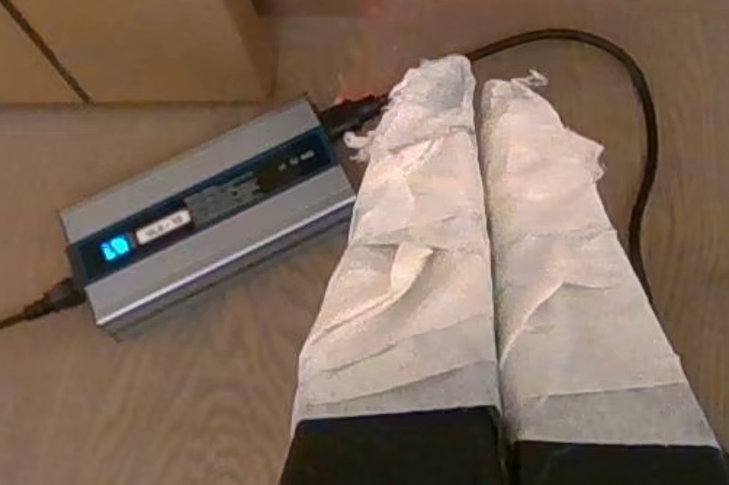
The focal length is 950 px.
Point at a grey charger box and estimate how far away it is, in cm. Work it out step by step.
Location: (254, 192)
Endpoints: (78, 281), (336, 159)
Size in pixels = sqrt((336 - 78)^2 + (281 - 159)^2) = 285 px
Real size: about 22.3 cm
Distance from the camera = focal length * real size / size in pixels = 950 * 22.3 / 285 = 74.3 cm
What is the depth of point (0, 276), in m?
0.808
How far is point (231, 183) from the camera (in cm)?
76.1
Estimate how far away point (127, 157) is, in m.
0.843
